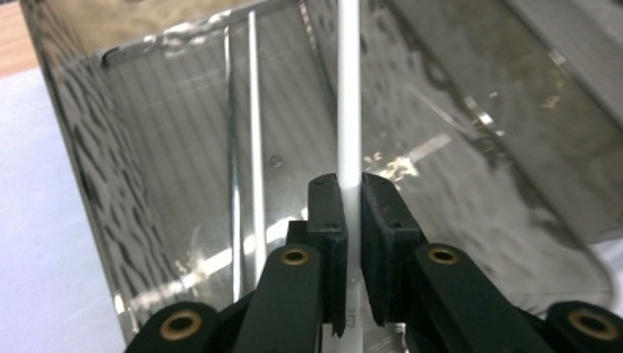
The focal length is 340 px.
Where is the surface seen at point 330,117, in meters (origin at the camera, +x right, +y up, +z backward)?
(0.012, 0.038, -0.222)

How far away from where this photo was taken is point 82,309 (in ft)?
0.589

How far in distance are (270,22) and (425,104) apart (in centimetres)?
12.7

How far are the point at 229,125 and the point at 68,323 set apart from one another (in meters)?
0.136

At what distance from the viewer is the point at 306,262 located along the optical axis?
0.068 metres

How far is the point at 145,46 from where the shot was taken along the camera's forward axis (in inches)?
9.48

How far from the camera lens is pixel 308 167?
0.686ft

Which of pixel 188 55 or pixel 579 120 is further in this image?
pixel 188 55

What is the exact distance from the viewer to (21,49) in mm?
263

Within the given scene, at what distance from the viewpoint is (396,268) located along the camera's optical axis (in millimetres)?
73

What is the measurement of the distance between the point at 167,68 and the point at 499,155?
0.737ft

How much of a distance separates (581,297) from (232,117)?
23.1 cm

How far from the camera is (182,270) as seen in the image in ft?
0.605

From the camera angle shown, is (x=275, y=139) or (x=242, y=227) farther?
(x=275, y=139)

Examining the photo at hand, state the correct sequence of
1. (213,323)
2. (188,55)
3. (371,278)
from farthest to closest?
(188,55) → (371,278) → (213,323)

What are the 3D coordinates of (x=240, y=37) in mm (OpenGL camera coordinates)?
(-51, 100, -246)

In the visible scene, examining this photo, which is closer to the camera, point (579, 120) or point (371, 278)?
point (371, 278)

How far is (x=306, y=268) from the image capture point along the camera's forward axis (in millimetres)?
66

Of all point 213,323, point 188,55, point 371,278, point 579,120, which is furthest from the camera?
point 188,55

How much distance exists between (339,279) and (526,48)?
158mm

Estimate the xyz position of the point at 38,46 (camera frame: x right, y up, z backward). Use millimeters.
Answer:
(-115, 55, -146)

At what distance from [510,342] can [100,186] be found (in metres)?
0.146

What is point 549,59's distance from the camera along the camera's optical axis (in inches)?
6.10
